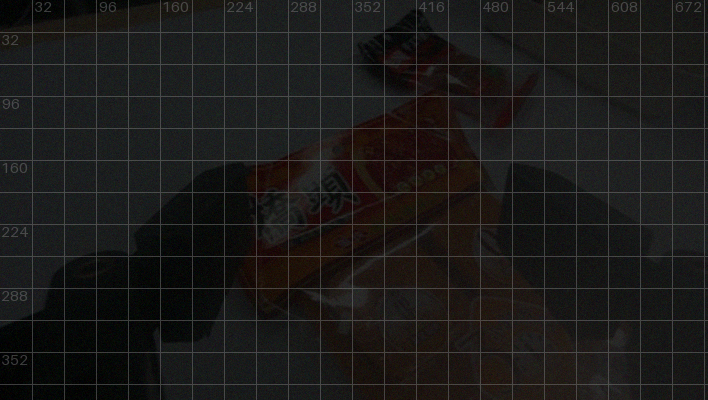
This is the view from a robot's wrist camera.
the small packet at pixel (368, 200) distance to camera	9 inches
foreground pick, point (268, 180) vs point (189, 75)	point (268, 180)
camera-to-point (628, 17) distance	17 inches
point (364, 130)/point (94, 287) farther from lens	point (364, 130)
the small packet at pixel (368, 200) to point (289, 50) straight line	8 inches
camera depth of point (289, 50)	13 inches
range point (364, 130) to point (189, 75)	6 inches
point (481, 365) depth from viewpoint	6 inches
